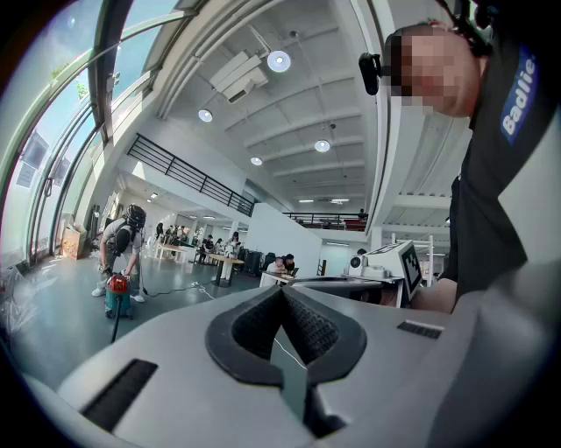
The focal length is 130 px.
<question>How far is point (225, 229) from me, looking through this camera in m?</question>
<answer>7.93 m.</answer>
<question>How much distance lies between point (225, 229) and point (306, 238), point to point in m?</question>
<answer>5.18 m.</answer>
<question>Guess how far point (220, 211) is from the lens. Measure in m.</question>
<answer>5.71 m.</answer>
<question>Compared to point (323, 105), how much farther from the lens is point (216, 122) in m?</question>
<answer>1.22 m.</answer>
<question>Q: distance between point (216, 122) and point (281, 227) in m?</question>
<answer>5.91 m.</answer>
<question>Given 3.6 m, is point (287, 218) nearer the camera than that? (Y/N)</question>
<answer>N.</answer>
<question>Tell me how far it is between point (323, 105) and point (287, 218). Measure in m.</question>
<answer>4.81 m.</answer>
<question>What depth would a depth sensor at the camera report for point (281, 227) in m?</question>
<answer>6.00 m.</answer>
